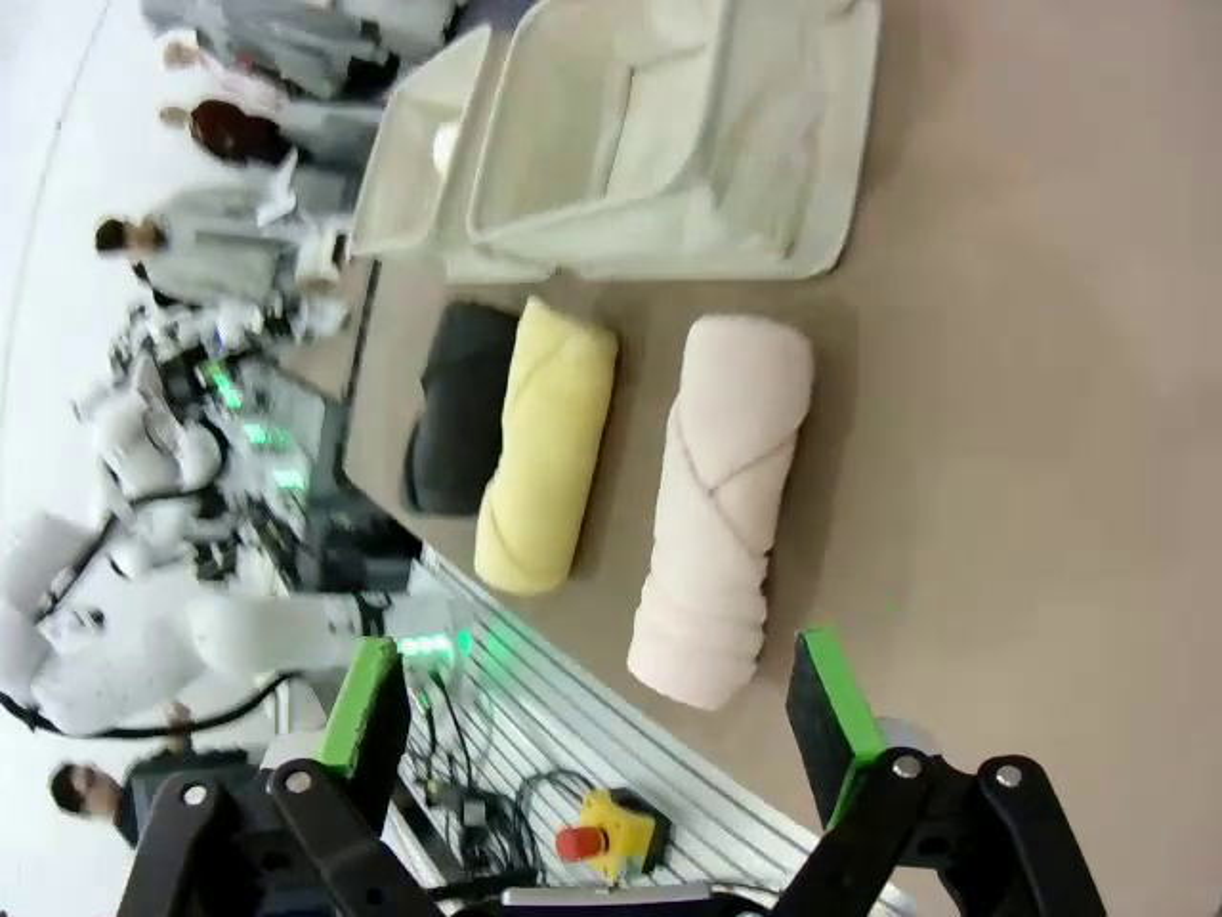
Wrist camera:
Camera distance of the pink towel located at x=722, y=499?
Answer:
36.2 cm
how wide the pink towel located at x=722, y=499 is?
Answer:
6.8 cm
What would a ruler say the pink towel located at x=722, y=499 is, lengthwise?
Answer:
21.5 cm
